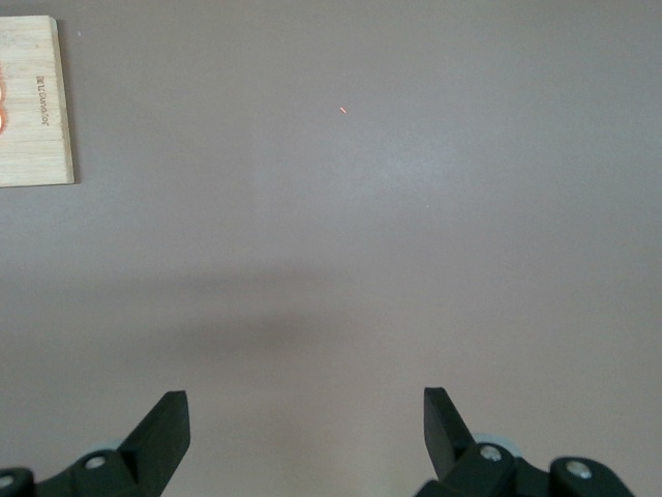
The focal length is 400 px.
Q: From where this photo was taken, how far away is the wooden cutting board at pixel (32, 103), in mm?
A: 581 millimetres.
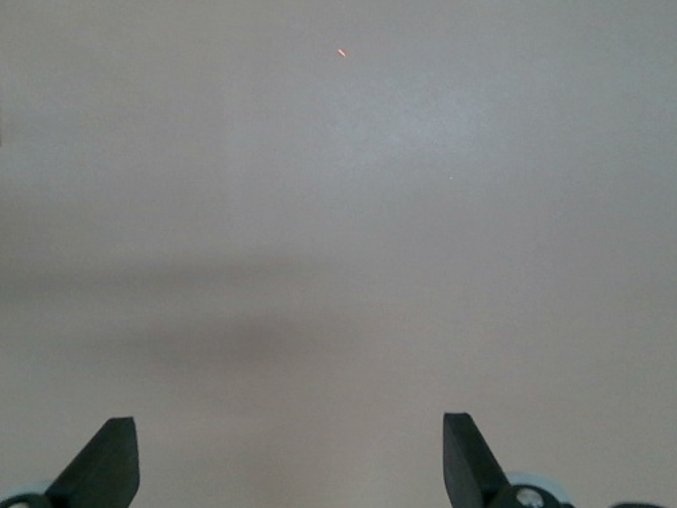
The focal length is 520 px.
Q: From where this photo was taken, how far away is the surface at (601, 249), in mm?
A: 633 millimetres.
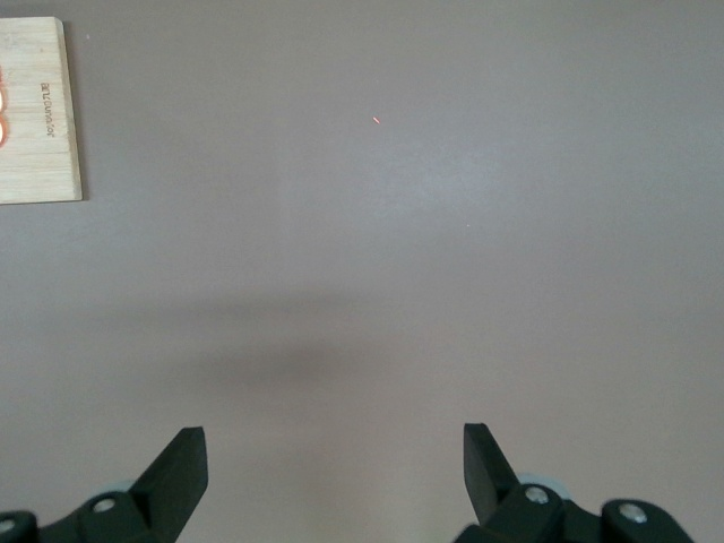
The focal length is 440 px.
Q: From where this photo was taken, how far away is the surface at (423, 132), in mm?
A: 602 millimetres.
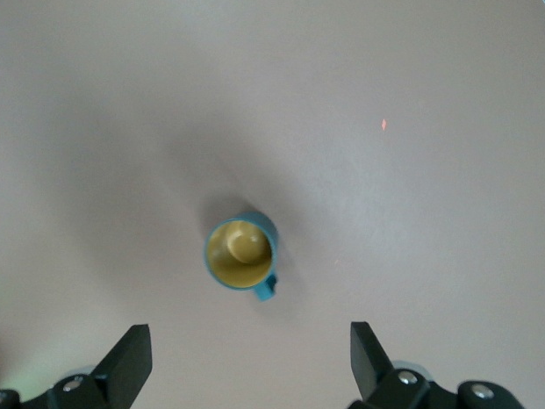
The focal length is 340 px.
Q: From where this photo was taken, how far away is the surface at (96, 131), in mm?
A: 481 millimetres.
